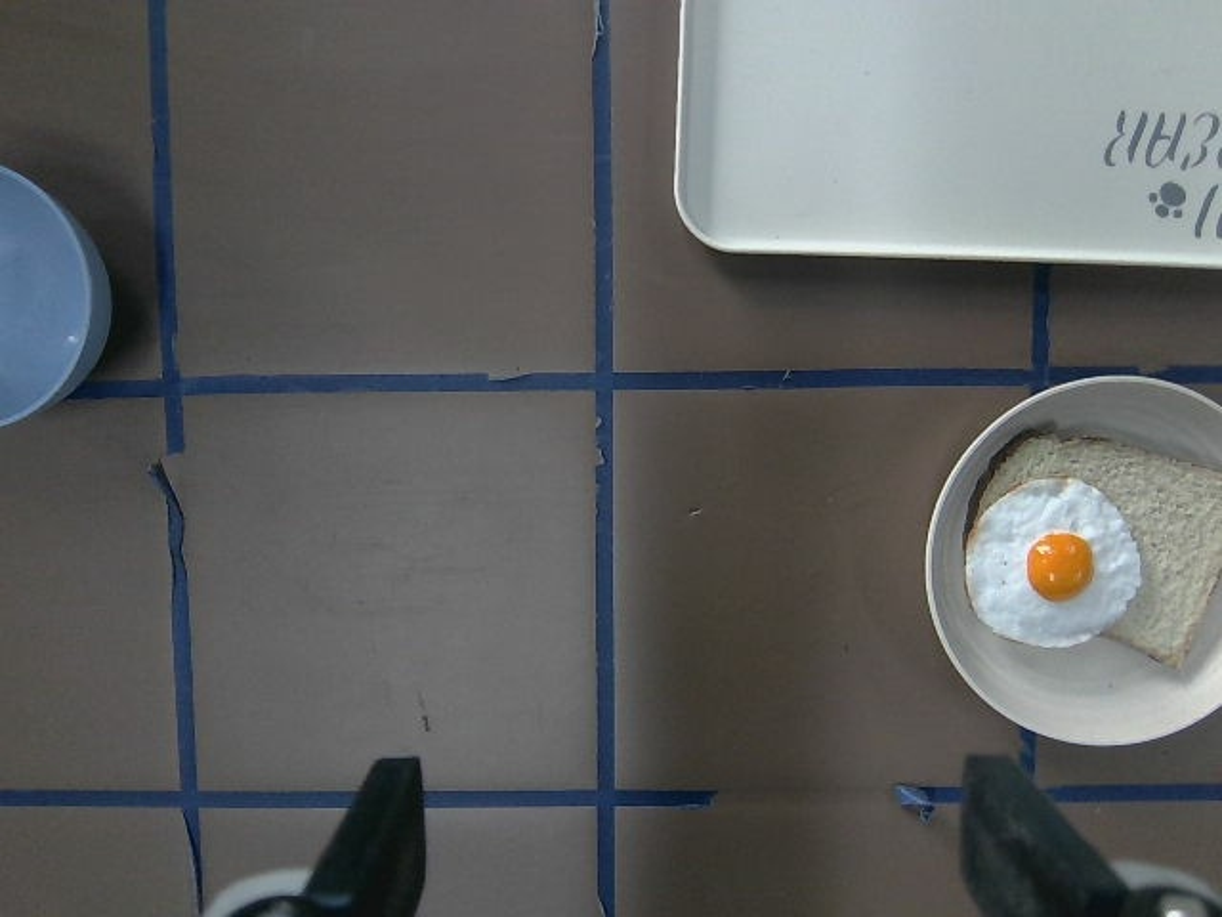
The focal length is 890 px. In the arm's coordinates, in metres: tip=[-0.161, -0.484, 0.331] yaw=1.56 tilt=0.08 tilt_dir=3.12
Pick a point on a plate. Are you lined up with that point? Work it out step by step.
Plate: pixel (1096, 692)
Where the gripper would land: (643, 545)
Error right in the picture ≈ 0.254 m
Error up in the picture ≈ -0.088 m
Picture right, in the arm's axes = (cos(yaw), sin(yaw)) = (cos(1.56), sin(1.56)) = (0.011, 1.000)
Picture up, in the arm's axes = (-sin(yaw), cos(yaw)) = (-1.000, 0.011)
Move = error right × picture right + error up × picture up = 0.254 × (0.011, 1.000) + (-0.088) × (-1.000, 0.011) = (0.091, 0.253) m
Goal = tip + move = (-0.161, -0.484) + (0.091, 0.253) = (-0.070, -0.231) m
Length of the move = √(0.091² + 0.253²) = 0.269 m
Lined up (within 0.02 m)? 0.269 ≥ 0.02, so no
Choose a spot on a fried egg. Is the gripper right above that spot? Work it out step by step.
Fried egg: pixel (1054, 562)
Where the gripper would land: (643, 545)
Error right in the picture ≈ 0.216 m
Error up in the picture ≈ -0.010 m
Picture right, in the arm's axes = (cos(yaw), sin(yaw)) = (cos(1.56), sin(1.56)) = (0.011, 1.000)
Picture up, in the arm's axes = (-sin(yaw), cos(yaw)) = (-1.000, 0.011)
Move = error right × picture right + error up × picture up = 0.216 × (0.011, 1.000) + (-0.010) × (-1.000, 0.011) = (0.012, 0.216) m
Goal = tip + move = (-0.161, -0.484) + (0.012, 0.216) = (-0.149, -0.268) m
Length of the move = √(0.012² + 0.216²) = 0.216 m
Lined up (within 0.02 m)? 0.216 ≥ 0.02, so no
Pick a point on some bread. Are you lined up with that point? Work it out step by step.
Bread: pixel (1169, 497)
Where the gripper would land: (643, 545)
Error right in the picture ≈ 0.285 m
Error up in the picture ≈ 0.022 m
Picture right, in the arm's axes = (cos(yaw), sin(yaw)) = (cos(1.56), sin(1.56)) = (0.011, 1.000)
Picture up, in the arm's axes = (-sin(yaw), cos(yaw)) = (-1.000, 0.011)
Move = error right × picture right + error up × picture up = 0.285 × (0.011, 1.000) + 0.022 × (-1.000, 0.011) = (-0.019, 0.285) m
Goal = tip + move = (-0.161, -0.484) + (-0.019, 0.285) = (-0.180, -0.199) m
Length of the move = √((-0.019)² + 0.285²) = 0.286 m
Lined up (within 0.02 m)? 0.286 ≥ 0.02, so no
